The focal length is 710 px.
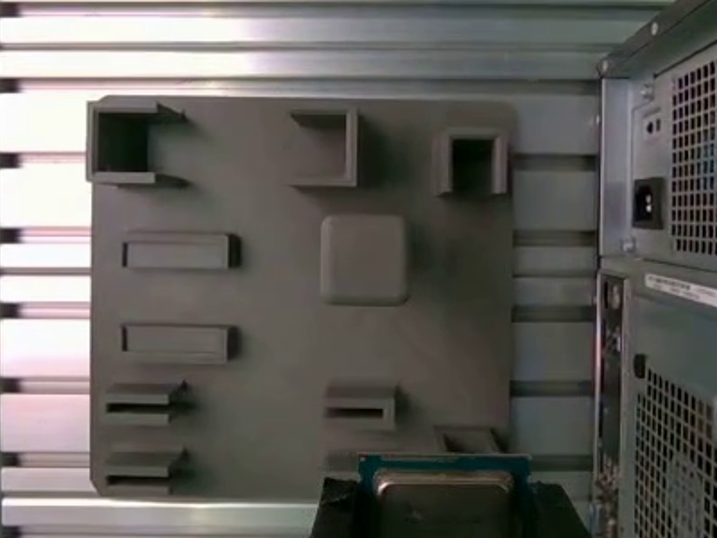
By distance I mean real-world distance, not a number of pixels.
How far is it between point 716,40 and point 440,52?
5.84 inches

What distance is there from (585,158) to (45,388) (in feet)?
1.022

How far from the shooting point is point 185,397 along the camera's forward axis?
0.378m

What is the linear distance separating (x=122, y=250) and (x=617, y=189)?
0.828 ft

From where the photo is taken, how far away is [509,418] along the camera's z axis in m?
0.375

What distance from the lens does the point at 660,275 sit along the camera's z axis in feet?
0.895

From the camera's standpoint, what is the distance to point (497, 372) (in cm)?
36.9

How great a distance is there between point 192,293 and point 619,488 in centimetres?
22.9

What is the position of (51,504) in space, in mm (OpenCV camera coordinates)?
(-164, 126, 395)

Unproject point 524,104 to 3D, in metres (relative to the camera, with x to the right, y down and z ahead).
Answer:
(0.087, -0.086, 0.364)

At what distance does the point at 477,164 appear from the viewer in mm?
350

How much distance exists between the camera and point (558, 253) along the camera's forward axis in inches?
14.52

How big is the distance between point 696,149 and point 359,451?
0.220 meters

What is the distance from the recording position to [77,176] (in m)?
0.382

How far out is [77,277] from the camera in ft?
1.266

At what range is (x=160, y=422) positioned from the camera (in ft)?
1.170

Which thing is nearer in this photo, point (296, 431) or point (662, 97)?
point (662, 97)

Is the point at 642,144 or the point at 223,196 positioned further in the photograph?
the point at 223,196

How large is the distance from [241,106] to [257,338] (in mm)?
120

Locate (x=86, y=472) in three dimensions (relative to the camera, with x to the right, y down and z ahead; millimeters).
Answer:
(-144, 108, 392)

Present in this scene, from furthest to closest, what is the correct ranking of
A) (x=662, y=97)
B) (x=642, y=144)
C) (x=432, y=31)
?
(x=432, y=31) > (x=642, y=144) > (x=662, y=97)

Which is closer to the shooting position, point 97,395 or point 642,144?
point 642,144

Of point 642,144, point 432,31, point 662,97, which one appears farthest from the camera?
point 432,31
